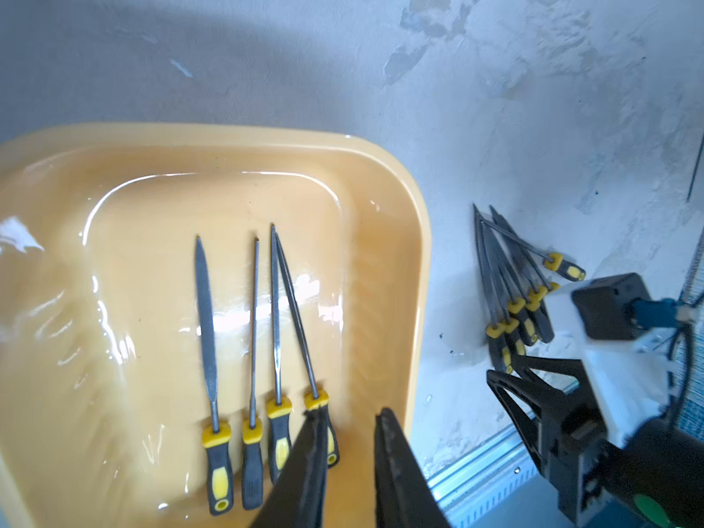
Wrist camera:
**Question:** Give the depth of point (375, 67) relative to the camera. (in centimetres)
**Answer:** Somewhere near 17 cm.

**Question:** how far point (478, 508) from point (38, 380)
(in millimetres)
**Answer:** Best guess: 482 mm.

